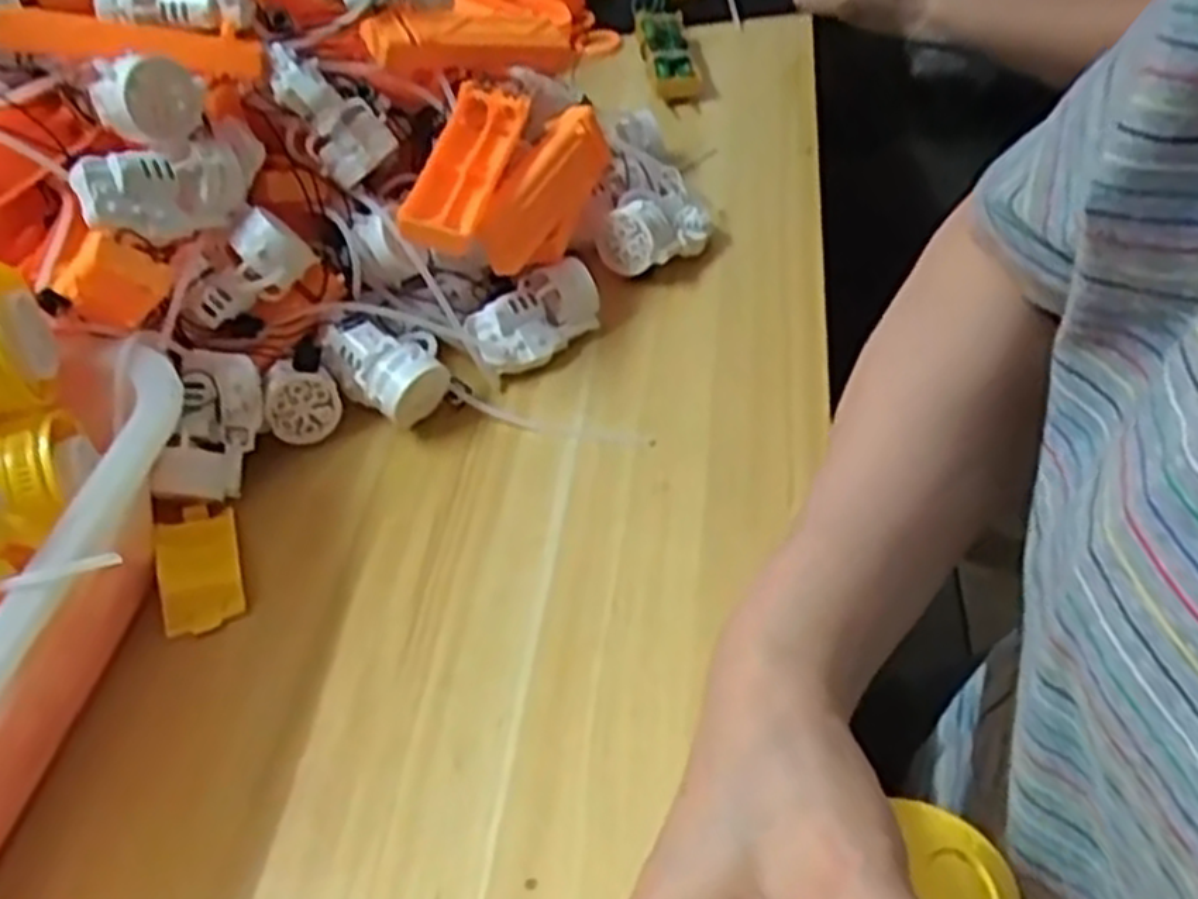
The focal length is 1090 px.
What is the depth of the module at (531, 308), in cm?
54.6
